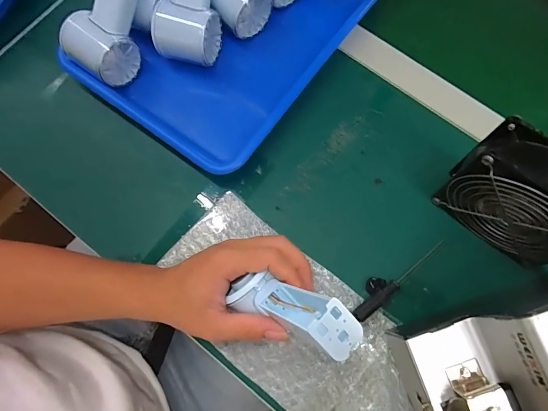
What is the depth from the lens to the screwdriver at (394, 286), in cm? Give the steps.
Edges: (352, 315), (444, 242)
True size parallel to the image plane ≈ 11.3 cm
Size in the image = √((444 − 352)² + (315 − 242)²) = 117 px
Focal length ≈ 360 px
Distance = focal length × true size / size in the image = 360 × 11.3 / 117 = 34.8 cm
